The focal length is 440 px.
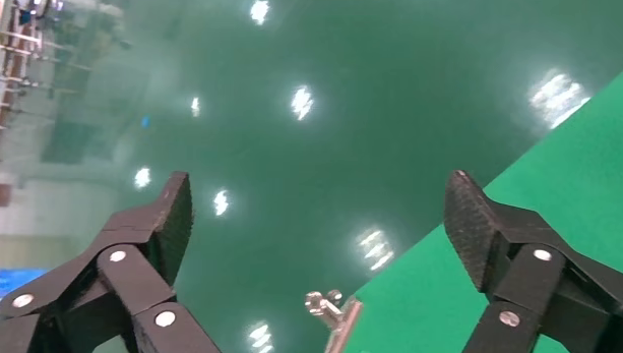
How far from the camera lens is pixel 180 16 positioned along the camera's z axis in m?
1.116

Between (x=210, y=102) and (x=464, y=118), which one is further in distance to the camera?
(x=210, y=102)

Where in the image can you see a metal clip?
(335, 314)

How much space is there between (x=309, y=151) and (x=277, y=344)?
319 mm

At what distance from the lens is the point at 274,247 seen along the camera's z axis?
0.750m

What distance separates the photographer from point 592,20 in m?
0.417

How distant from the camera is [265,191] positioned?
782mm

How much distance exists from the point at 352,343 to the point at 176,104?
2.644 feet

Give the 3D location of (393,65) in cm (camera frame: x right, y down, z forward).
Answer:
(11.0, -14.9, 59.8)

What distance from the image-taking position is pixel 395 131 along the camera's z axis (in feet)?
1.925

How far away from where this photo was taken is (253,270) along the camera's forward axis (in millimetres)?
789

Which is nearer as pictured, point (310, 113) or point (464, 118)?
point (464, 118)

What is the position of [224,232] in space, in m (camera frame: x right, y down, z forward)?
(-0.174, 0.110, 0.870)

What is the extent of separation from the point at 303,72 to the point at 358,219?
27.2cm

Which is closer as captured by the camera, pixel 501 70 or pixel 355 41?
pixel 501 70

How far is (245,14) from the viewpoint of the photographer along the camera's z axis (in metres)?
0.890

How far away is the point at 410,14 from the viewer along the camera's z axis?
58.6 cm

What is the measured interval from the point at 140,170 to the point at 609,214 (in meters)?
1.124
